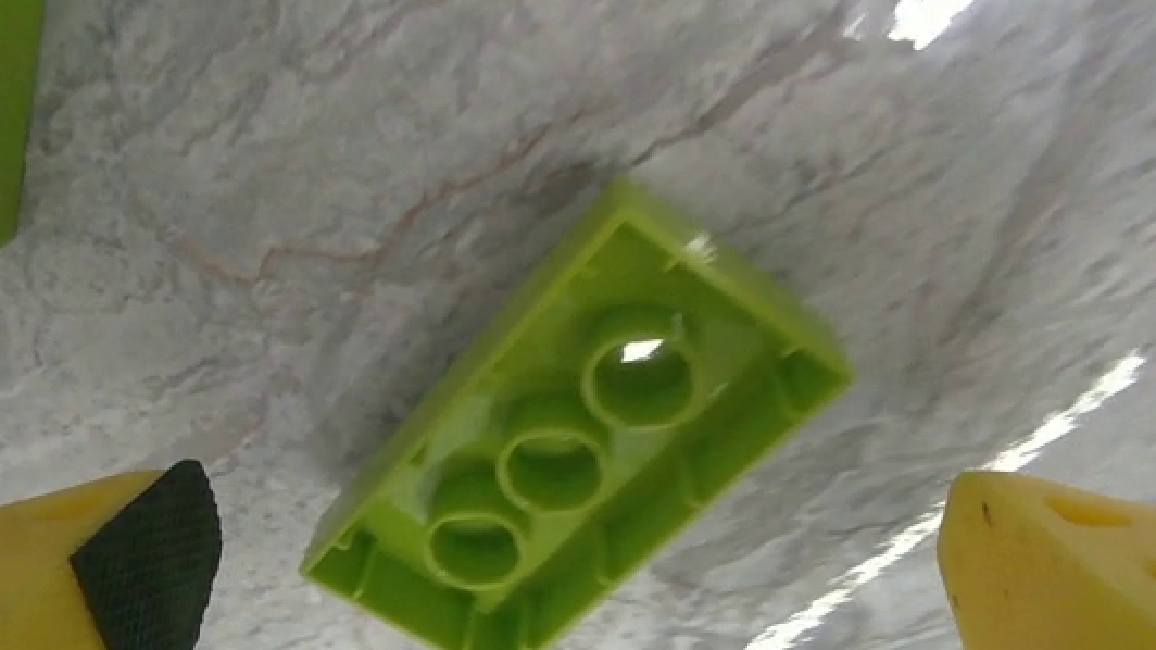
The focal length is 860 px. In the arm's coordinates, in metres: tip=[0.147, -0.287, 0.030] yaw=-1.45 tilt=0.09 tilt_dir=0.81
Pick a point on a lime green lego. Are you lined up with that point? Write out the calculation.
Lime green lego: pixel (646, 368)
Going straight down, the gripper lands at: (573, 483)
Offset right in the picture ≈ 0.008 m
Offset up in the picture ≈ 0.013 m
Picture right, in the arm's axes = (cos(yaw), sin(yaw)) = (cos(-1.45), sin(-1.45)) = (0.121, -0.993)
Picture up, in the arm's axes = (-sin(yaw), cos(yaw)) = (0.993, 0.121)
Move = offset right × picture right + offset up × picture up = 0.008 × (0.121, -0.993) + 0.013 × (0.993, 0.121) = (0.014, -0.006) m
Goal = tip + move = (0.147, -0.287) + (0.014, -0.006) = (0.161, -0.293) m
Length of the move = √(0.014² + (-0.006)²) = 0.015 m
Lined up (within 0.02 m)? 0.015 < 0.02, so yes
